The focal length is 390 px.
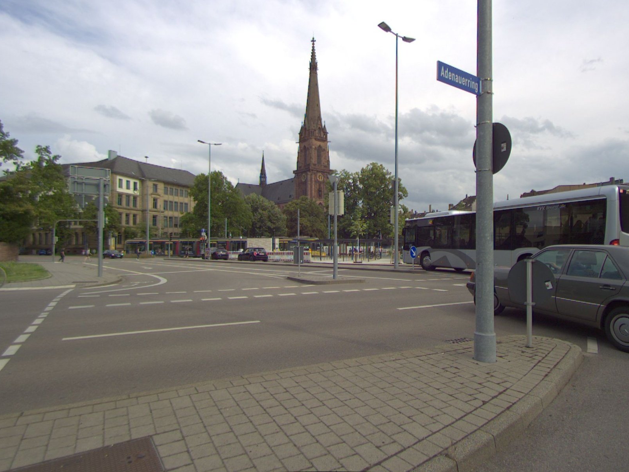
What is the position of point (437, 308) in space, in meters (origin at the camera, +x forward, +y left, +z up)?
(8.14, -2.62, -1.50)

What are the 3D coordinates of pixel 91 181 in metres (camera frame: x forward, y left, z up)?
(19.57, 10.99, 2.60)

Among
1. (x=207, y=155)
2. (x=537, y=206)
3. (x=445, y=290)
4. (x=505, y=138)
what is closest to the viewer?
(x=505, y=138)

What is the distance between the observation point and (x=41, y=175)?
186 ft

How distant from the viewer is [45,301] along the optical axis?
8803 millimetres

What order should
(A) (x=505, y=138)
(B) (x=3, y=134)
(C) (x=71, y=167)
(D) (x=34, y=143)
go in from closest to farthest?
(A) (x=505, y=138)
(C) (x=71, y=167)
(B) (x=3, y=134)
(D) (x=34, y=143)

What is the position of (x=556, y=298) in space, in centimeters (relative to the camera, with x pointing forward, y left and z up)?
(624, -400, -100)

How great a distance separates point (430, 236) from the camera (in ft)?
69.0

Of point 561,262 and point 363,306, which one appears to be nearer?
point 561,262

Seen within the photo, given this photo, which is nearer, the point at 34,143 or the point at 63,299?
the point at 63,299

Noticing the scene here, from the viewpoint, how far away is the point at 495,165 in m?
4.44

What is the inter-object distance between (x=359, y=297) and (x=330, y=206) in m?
5.50

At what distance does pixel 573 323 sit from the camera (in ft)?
22.3

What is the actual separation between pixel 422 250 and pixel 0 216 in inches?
2063

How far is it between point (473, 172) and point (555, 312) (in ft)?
11.3

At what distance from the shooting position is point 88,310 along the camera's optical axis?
789cm

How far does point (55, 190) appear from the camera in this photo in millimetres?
54687

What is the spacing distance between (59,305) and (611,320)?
1019 centimetres

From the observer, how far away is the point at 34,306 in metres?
8.35

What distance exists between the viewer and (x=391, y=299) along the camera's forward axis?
30.8 feet

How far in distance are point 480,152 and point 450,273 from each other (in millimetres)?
12823

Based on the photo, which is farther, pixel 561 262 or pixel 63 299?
pixel 63 299

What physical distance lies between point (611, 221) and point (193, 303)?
477 inches
